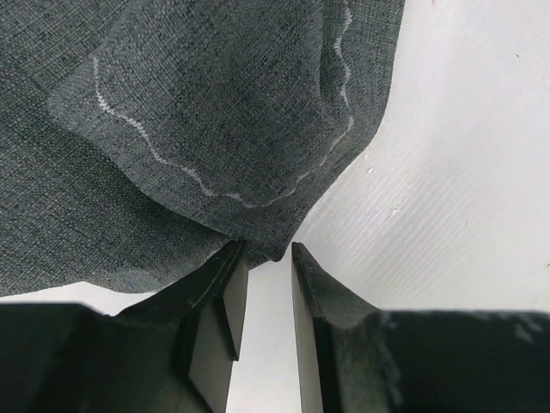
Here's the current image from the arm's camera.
In the real scene, the spot at pixel (39, 86) and the spot at pixel (402, 88) are separated by 0.135 m, point to point.
The estimated depth of the spot at pixel (528, 81) from the camera is 0.143 m.
The distance from the camera to the spot at pixel (235, 242) is 0.135 m.
From the viewpoint of this photo, the spot at pixel (541, 70) is 0.142 m away.
